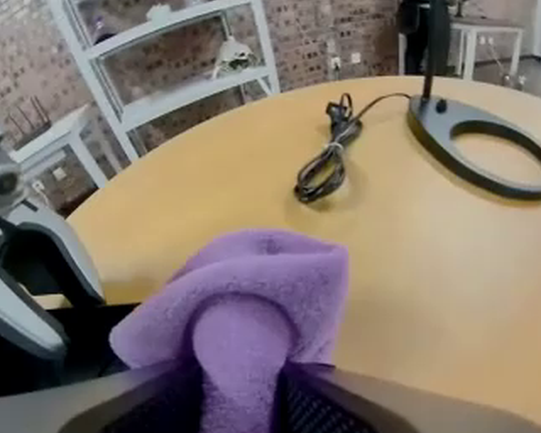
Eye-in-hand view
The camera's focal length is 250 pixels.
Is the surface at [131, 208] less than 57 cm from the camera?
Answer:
Yep.
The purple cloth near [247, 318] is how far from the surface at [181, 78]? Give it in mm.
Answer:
2121 mm.
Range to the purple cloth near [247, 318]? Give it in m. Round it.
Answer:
0.09 m.
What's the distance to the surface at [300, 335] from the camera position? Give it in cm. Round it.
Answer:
10 cm.
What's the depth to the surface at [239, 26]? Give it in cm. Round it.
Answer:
172 cm.
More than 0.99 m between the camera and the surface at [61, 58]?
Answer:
Yep.
